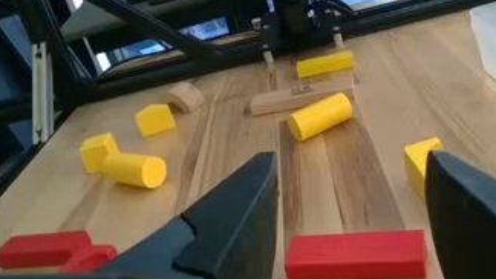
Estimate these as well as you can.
How far away is the yellow cylinder at [326, 114] from the hand's fingertips? Reply in plain English.
The yellow cylinder at [326, 114] is located 387 millimeters from the end effector's fingertips.

